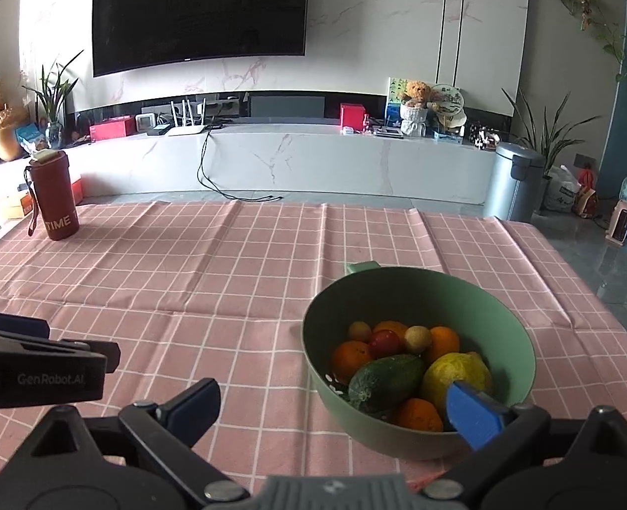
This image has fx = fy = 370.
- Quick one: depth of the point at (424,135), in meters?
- 1.823 m
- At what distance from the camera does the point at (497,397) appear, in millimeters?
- 276 mm
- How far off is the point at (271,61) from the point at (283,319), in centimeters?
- 173.8 cm
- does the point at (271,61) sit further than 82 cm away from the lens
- yep
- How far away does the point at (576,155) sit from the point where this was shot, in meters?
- 1.894 m
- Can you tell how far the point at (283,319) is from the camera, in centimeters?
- 40.5 cm
